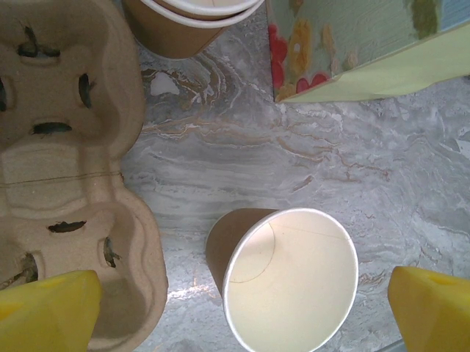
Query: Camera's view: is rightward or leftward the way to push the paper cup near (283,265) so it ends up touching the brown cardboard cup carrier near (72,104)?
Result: leftward
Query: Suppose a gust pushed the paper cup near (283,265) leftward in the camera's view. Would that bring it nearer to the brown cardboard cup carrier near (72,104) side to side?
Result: yes
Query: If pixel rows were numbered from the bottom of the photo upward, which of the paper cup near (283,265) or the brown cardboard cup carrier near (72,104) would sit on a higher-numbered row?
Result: the brown cardboard cup carrier
